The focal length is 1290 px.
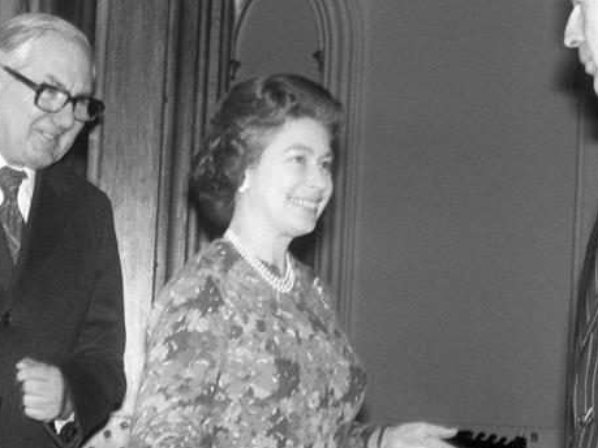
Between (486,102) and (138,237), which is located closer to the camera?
(138,237)

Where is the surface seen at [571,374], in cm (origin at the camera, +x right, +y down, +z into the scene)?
(43, 24, 208)

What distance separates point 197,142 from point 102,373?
905 millimetres

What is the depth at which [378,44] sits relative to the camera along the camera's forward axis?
30.5 ft

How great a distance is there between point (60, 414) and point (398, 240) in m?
6.68

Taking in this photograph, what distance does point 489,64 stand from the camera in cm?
875

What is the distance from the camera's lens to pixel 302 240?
587 centimetres

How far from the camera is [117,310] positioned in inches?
106

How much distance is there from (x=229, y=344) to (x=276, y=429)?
0.18 metres

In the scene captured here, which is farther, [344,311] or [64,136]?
[344,311]

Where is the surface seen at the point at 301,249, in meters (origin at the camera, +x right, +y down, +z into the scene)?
(0.01, 0.14, 7.14)

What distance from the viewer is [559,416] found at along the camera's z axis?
7997mm

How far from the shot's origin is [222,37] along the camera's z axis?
11.0 ft

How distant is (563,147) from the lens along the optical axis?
327 inches

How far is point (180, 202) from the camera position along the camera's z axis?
3250 mm

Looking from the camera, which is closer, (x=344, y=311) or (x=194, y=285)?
(x=194, y=285)

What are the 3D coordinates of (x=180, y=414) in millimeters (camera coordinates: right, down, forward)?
(-206, 333, 2236)

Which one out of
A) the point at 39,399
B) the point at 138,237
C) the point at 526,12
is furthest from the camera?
the point at 526,12

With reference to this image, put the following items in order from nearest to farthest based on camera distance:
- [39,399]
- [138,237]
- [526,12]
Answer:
[39,399]
[138,237]
[526,12]

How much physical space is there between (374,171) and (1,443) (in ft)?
22.5

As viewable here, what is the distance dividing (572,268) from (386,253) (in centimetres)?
143

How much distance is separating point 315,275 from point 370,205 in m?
6.45

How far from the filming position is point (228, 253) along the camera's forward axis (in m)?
2.47
